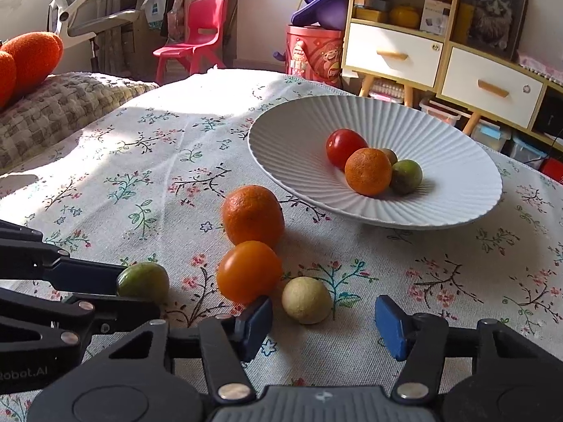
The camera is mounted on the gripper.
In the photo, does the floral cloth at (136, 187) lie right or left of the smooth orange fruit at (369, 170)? left
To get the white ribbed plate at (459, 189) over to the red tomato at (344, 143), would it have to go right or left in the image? left
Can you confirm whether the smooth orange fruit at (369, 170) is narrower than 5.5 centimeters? yes
